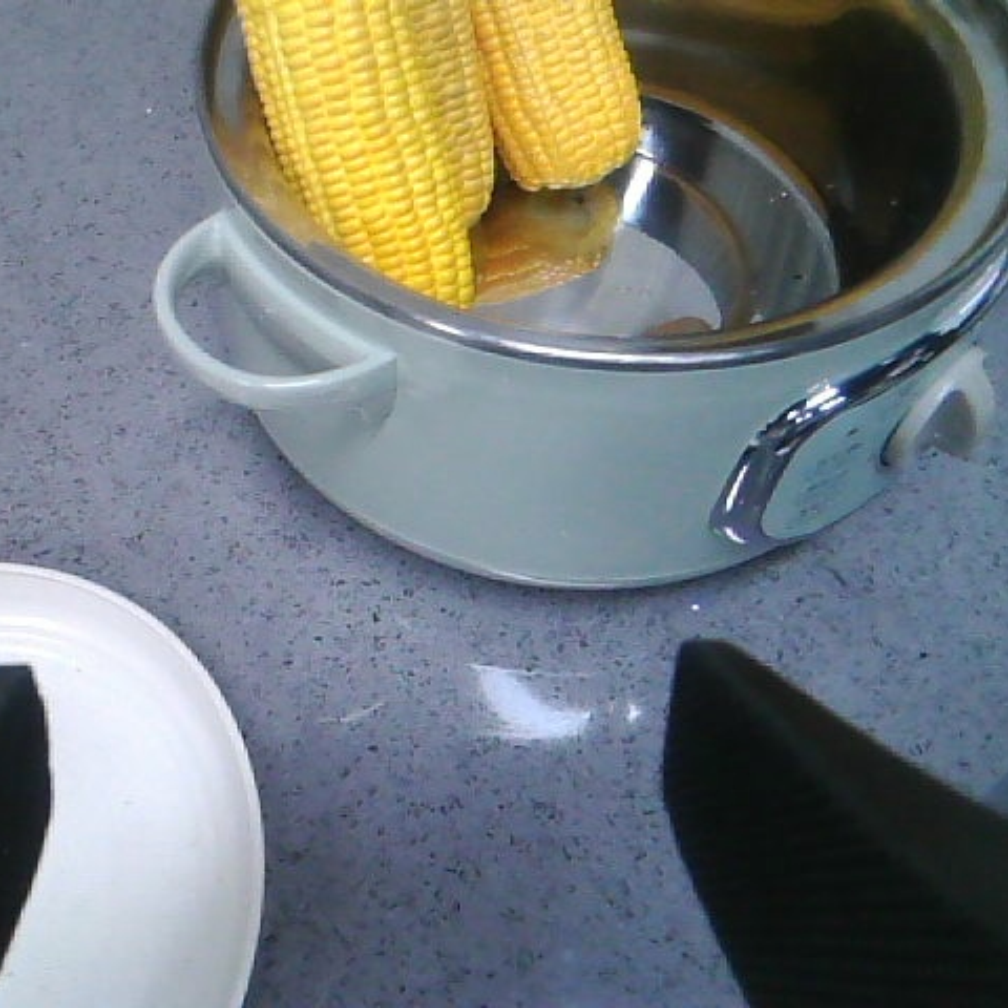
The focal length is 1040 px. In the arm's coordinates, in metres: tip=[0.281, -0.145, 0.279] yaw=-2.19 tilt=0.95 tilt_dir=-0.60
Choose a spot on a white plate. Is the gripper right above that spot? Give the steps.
White plate: pixel (143, 904)
Going straight down, the gripper lands at: (366, 964)
Gap right in the image ≈ -0.063 m
Gap up in the image ≈ 0.015 m
Image right, in the arm's axes = (cos(yaw), sin(yaw)) = (cos(-2.19), sin(-2.19)) = (-0.580, -0.814)
Image up, in the arm's axes = (-sin(yaw), cos(yaw)) = (0.814, -0.580)
Move = gap right × image right + gap up × image up = -0.063 × (-0.580, -0.814) + 0.015 × (0.814, -0.580) = (0.049, 0.043) m
New position = tip + move = (0.281, -0.145) + (0.049, 0.043) = (0.330, -0.102) m
Distance to move = √(0.049² + 0.043²) = 0.065 m
Lined up (within 0.02 m)? 0.065 ≥ 0.02, so no
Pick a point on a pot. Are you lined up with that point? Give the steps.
Pot: pixel (662, 418)
Going straight down, the gripper lands at: (366, 964)
Gap right in the image ≈ 0.073 m
Gap up in the image ≈ 0.106 m
Image right, in the arm's axes = (cos(yaw), sin(yaw)) = (cos(-2.19), sin(-2.19)) = (-0.580, -0.814)
Image up, in the arm's axes = (-sin(yaw), cos(yaw)) = (0.814, -0.580)
Move = gap right × image right + gap up × image up = 0.073 × (-0.580, -0.814) + 0.106 × (0.814, -0.580) = (0.044, -0.121) m
New position = tip + move = (0.281, -0.145) + (0.044, -0.121) = (0.325, -0.266) m
Distance to move = √(0.044² + (-0.121)²) = 0.129 m
Lined up (within 0.02 m)? 0.129 ≥ 0.02, so no
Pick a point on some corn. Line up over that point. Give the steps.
Corn: pixel (563, 99)
Going straight down, the gripper lands at: (366, 964)
Gap right in the image ≈ 0.068 m
Gap up in the image ≈ 0.247 m
Image right, in the arm's axes = (cos(yaw), sin(yaw)) = (cos(-2.19), sin(-2.19)) = (-0.580, -0.814)
Image up, in the arm's axes = (-sin(yaw), cos(yaw)) = (0.814, -0.580)
Move = gap right × image right + gap up × image up = 0.068 × (-0.580, -0.814) + 0.247 × (0.814, -0.580) = (0.162, -0.199) m
New position = tip + move = (0.281, -0.145) + (0.162, -0.199) = (0.443, -0.344) m
Distance to move = √(0.162² + (-0.199)²) = 0.257 m
Lined up already (within 0.02 m)? 0.257 ≥ 0.02, so no
